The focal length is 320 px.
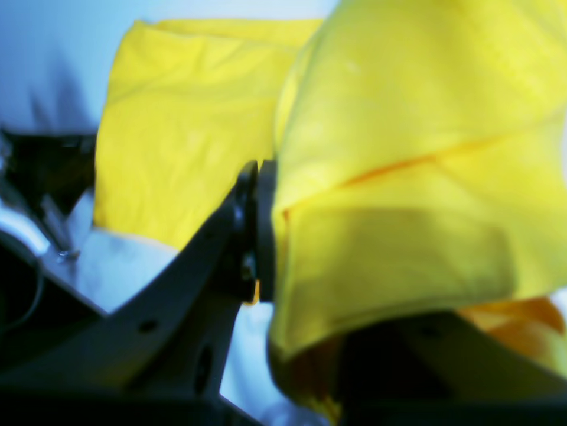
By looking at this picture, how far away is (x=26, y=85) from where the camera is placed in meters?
0.395

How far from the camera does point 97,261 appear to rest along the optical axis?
0.343 meters

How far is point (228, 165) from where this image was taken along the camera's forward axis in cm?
26.7

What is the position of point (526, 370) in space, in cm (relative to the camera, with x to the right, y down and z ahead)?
(3.9, 2.5, 5.1)

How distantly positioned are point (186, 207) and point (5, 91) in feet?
1.102

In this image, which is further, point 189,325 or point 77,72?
point 77,72

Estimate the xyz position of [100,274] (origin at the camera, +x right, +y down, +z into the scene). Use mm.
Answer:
(-194, 65, 342)

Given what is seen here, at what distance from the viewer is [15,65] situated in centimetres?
40.4

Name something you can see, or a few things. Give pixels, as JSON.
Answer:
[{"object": "cloth", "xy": [409, 178]}]

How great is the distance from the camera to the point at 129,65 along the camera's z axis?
30.4 cm

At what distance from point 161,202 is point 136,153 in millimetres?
52

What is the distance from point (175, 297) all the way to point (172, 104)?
0.258 metres

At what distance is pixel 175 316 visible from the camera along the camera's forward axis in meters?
0.061

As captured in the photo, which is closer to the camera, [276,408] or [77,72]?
[276,408]

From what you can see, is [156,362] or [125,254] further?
[125,254]

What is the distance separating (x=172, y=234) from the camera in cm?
29.4

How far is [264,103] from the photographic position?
254mm

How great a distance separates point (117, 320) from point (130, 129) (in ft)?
0.925
